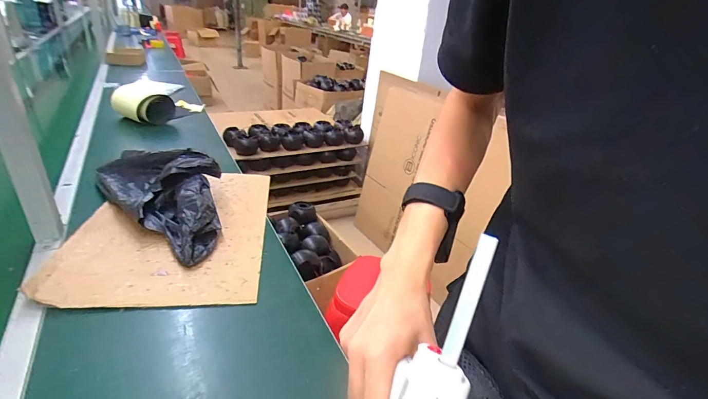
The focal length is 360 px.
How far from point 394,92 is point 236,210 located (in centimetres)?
129.6

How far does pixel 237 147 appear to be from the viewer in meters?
1.877

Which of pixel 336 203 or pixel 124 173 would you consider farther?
pixel 336 203

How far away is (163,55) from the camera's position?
7.934ft

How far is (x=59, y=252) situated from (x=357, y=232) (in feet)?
5.234

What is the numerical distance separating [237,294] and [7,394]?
0.982 ft

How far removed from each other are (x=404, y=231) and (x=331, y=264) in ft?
3.511

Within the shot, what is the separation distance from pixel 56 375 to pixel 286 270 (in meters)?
0.355

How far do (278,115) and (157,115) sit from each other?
4.041 feet

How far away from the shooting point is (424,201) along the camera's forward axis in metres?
0.376

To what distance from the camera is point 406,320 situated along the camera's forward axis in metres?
0.312

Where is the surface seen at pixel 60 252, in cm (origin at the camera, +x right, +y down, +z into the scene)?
(-52.9, 9.6, 65.3)

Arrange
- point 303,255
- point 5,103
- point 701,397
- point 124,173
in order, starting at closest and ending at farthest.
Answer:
1. point 701,397
2. point 5,103
3. point 124,173
4. point 303,255

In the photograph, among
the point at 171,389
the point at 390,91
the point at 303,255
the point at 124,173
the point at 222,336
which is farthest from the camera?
the point at 390,91

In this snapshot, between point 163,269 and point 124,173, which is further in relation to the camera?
point 124,173

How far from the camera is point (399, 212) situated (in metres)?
1.865

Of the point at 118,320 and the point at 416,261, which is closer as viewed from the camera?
the point at 416,261

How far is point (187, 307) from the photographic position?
0.595 metres

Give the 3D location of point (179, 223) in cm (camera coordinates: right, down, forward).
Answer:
(-35.6, 5.0, 73.8)

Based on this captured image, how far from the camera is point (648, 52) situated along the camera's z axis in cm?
20.2

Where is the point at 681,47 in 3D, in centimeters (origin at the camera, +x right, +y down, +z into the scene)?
(17.5, -8.2, 19.4)

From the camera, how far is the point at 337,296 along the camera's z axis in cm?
103.2

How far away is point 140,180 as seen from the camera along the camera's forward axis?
2.847 feet
